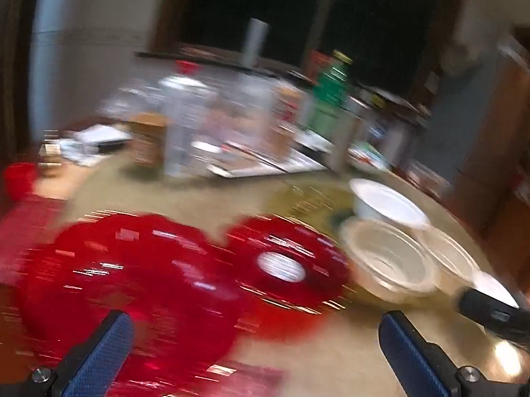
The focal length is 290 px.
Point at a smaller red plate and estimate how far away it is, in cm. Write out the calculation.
Location: (287, 265)
Opposite edges: (225, 244), (348, 276)
Size in pixels = sqrt((348 - 225)^2 + (276 - 244)^2) = 127 px
Actual size: about 14.8 cm
Distance = focal length * actual size / size in pixels = 290 * 14.8 / 127 = 33.8 cm
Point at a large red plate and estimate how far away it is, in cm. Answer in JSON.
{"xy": [127, 285], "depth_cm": 26.2}
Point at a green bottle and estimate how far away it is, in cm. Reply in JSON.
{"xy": [329, 93], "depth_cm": 91.7}
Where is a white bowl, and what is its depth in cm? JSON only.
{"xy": [388, 201], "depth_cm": 53.8}
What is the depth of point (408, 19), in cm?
142.6
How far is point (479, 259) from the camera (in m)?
0.604
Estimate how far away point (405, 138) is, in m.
1.423
